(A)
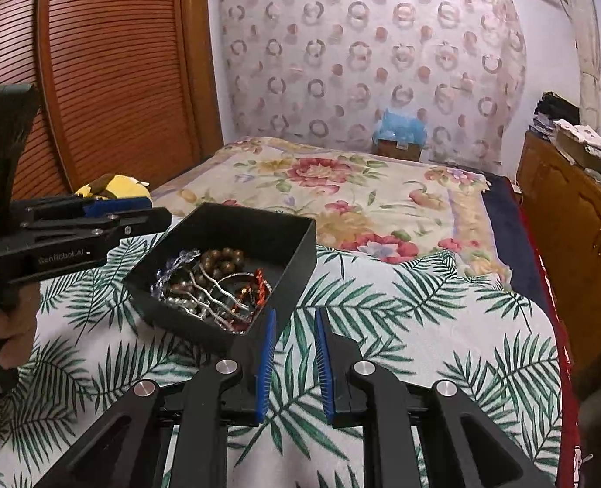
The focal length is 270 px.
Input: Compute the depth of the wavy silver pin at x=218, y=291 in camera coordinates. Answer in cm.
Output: 23.0 cm
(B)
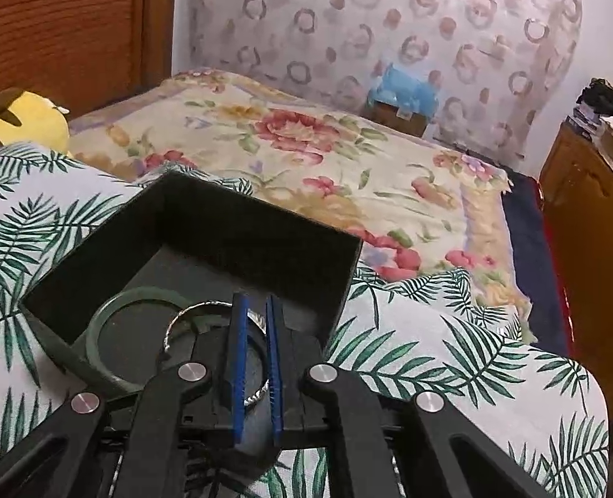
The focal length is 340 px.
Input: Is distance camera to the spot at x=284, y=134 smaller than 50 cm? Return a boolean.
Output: false
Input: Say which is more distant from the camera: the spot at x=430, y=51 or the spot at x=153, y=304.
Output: the spot at x=430, y=51
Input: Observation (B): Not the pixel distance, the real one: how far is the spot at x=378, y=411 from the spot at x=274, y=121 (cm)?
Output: 111.9 cm
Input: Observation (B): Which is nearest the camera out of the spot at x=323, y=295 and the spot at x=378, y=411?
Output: the spot at x=378, y=411
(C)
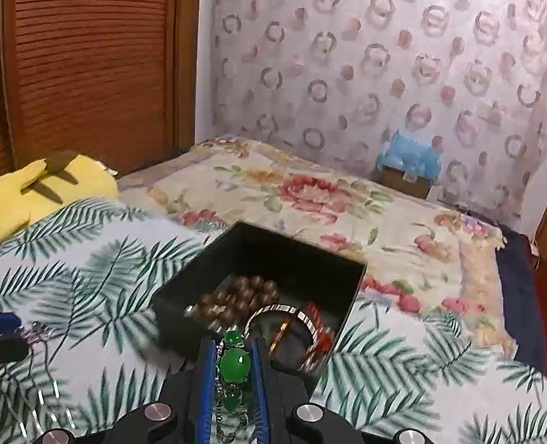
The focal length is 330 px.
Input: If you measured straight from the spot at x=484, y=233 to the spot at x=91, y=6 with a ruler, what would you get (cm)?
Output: 161.0 cm
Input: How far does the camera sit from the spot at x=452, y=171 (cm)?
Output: 183.3 cm
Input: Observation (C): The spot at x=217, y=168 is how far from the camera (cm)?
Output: 124.8 cm
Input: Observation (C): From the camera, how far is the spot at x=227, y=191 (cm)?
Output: 113.1 cm
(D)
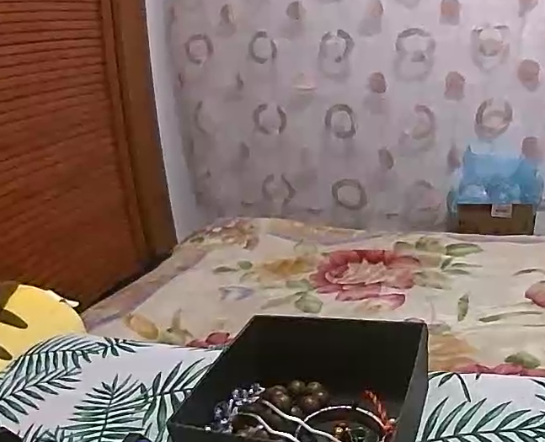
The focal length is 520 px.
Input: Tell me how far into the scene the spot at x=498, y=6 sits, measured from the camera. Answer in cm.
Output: 180.9 cm
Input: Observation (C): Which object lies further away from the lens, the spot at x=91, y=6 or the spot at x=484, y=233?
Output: the spot at x=484, y=233
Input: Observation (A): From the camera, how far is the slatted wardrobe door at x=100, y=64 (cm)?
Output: 61.1 cm
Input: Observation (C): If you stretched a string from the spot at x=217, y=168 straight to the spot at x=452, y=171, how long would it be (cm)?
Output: 145.0 cm
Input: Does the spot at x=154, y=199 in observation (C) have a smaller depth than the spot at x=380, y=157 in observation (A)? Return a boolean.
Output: true
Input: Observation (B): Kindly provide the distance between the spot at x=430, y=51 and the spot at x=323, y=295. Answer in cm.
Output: 189.2 cm
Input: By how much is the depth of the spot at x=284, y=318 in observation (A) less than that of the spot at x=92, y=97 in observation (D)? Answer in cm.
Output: 111.2 cm
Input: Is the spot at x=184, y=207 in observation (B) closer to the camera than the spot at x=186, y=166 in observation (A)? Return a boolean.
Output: true
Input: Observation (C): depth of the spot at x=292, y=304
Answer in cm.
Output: 30.2 cm
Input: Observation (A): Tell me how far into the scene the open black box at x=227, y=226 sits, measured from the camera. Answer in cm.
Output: 27.6 cm
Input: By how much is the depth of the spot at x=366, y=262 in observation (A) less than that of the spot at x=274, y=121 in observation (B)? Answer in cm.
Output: 81.8 cm
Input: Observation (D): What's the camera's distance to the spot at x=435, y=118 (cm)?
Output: 204.2 cm
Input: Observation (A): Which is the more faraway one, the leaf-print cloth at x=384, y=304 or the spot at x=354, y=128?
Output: the spot at x=354, y=128
